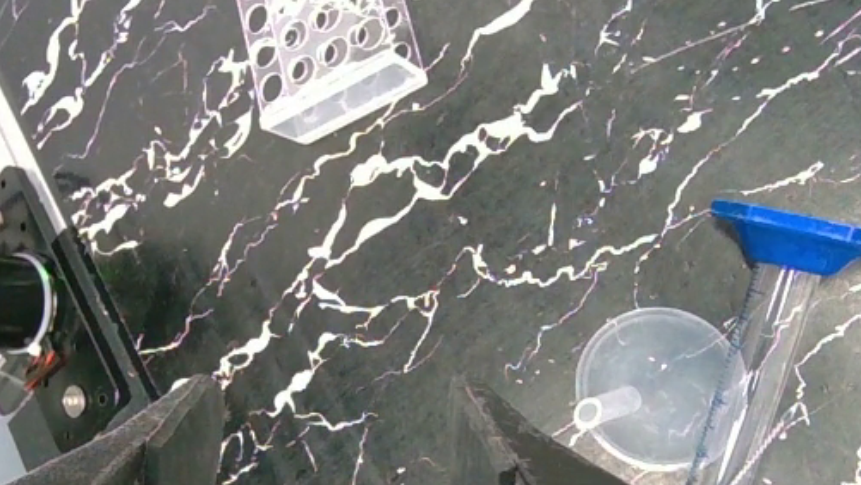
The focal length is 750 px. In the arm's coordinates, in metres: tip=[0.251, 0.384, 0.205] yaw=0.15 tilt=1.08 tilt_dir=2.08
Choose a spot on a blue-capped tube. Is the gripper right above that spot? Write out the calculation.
Blue-capped tube: pixel (805, 236)
Spot straight below the gripper: (589, 382)
Gap right in the picture: about 0.082 m
Gap up in the picture: about 0.044 m
Picture right, in the arm's axes = (cos(yaw), sin(yaw)) = (cos(0.15), sin(0.15)) = (0.989, 0.149)
Picture up, in the arm's axes = (-sin(yaw), cos(yaw)) = (-0.149, 0.989)
Move = gap right * picture right + gap up * picture up = 0.082 * (0.989, 0.149) + 0.044 * (-0.149, 0.989) = (0.075, 0.056) m
New position = tip + move = (0.251, 0.384) + (0.075, 0.056) = (0.326, 0.440) m
Distance to move = sqrt(0.075^2 + 0.056^2) = 0.094 m
Lined up (within 0.02 m)? 0.094 >= 0.02, so no
